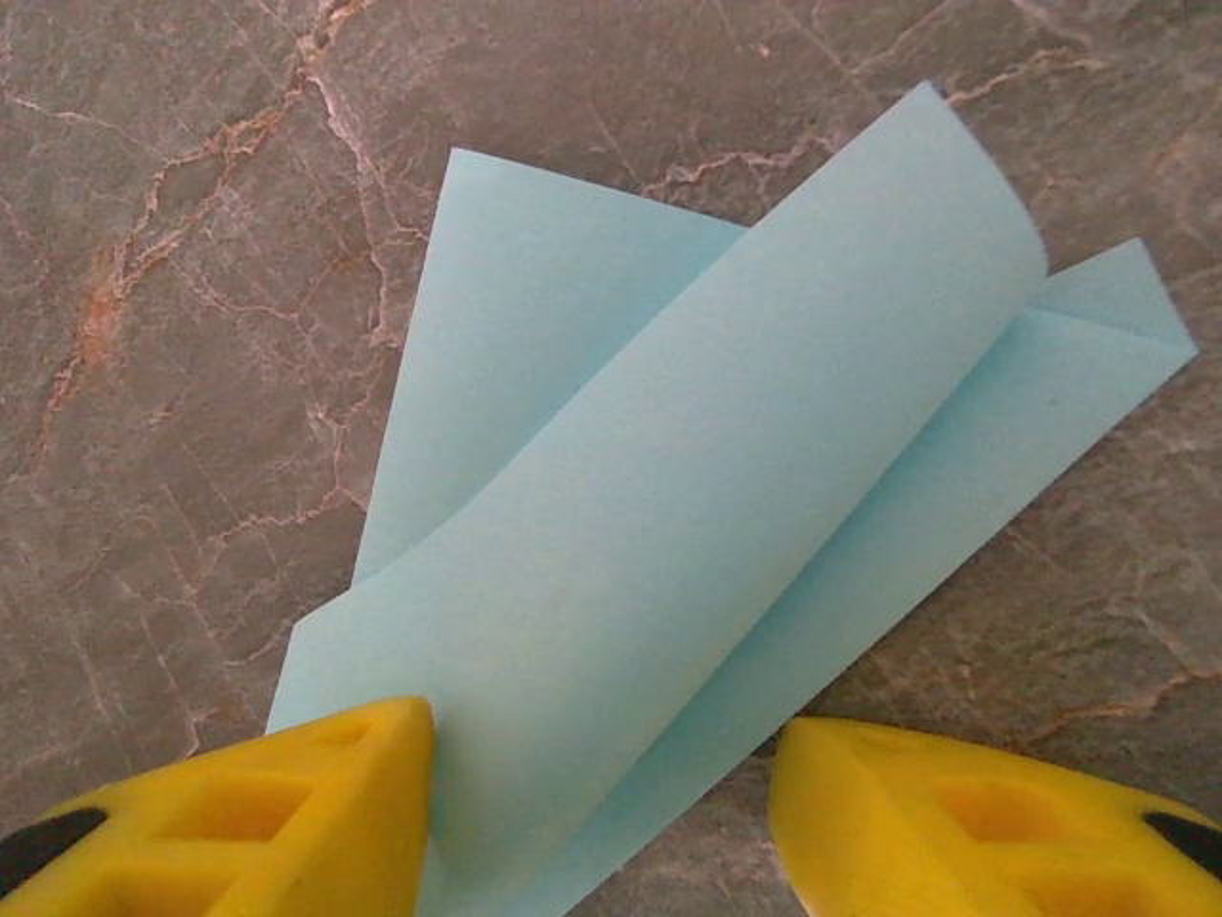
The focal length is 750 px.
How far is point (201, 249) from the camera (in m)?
0.118
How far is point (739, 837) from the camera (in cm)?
9.4
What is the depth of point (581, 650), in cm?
8.9
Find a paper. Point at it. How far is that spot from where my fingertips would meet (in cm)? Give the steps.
Where the fingertips would meet: pixel (621, 733), depth: about 9.3 cm
Paper: pixel (655, 400), depth: about 8.7 cm
Forward = object depth - fingertip depth = 8.7 - 9.3 = -0.6 cm
Right of the fingertips: about 0.4 cm
Down from the fingertips: about -4.1 cm
Straight-line distance = sqrt(forward^2 + right^2 + down^2) = sqrt((-0.6)^2 + 0.4^2 + (-4.1)^2) = 4.2 cm
